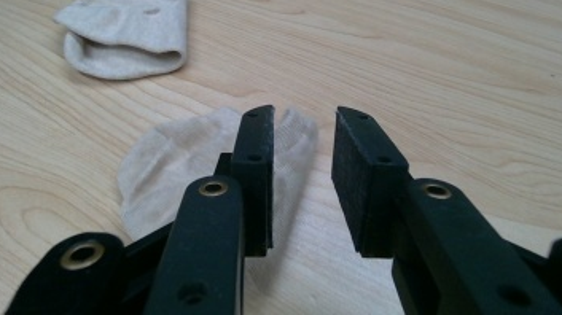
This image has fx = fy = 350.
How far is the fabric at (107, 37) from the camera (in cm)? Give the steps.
True size ≈ 7.9 cm
Opposite edges: (65, 47), (185, 19)
Size in pixels = sqrt((185 - 65)^2 + (47 - 19)^2) = 123 px
Depth = focal length * true size / size in pixels = 350 * 7.9 / 123 = 22.5 cm
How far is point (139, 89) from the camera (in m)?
0.22
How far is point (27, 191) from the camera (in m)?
0.17
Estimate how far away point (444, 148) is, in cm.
19.8
